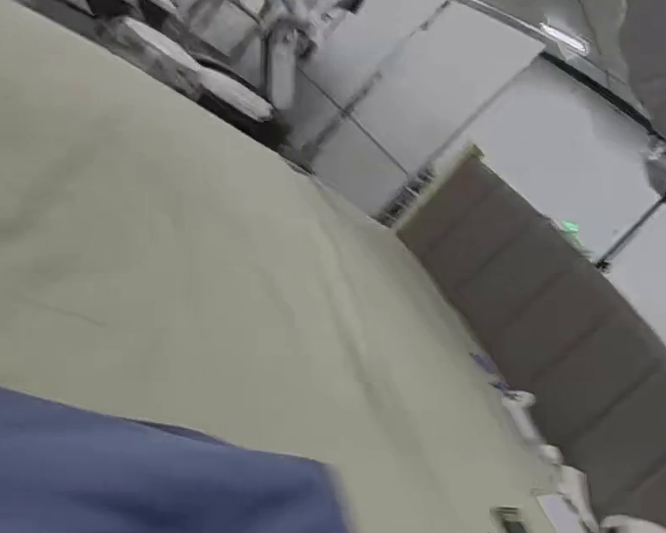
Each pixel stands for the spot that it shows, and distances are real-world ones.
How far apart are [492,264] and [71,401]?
1.166 m

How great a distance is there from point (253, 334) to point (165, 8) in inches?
193.24

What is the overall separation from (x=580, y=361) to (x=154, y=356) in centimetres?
98.7

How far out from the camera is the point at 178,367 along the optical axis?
1.038 feet

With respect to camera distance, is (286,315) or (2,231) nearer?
(2,231)

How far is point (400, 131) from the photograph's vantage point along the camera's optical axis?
3.256m

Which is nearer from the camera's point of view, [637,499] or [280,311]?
[280,311]

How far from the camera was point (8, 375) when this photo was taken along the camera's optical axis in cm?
20.5

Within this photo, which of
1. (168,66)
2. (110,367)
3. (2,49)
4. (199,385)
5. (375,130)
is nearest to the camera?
(110,367)

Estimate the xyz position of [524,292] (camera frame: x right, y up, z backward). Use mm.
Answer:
(478, -55, -1155)

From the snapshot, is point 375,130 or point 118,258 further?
point 375,130

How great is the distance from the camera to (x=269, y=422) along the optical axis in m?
0.347

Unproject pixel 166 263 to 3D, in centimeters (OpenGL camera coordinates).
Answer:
(-14.6, 0.5, -41.1)

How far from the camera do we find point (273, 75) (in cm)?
265.4

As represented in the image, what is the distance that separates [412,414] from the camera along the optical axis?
559 millimetres

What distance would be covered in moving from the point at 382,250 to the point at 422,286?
0.132m

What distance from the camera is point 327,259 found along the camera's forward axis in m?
0.777

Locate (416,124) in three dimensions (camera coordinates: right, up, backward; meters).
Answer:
(0.571, 0.949, -3.169)

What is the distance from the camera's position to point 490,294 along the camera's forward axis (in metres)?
1.219

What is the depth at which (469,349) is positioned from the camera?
107.2cm

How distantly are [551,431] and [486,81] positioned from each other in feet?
8.187

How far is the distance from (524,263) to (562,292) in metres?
0.132

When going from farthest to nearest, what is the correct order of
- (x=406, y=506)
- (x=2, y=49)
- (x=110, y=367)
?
(x=2, y=49)
(x=406, y=506)
(x=110, y=367)
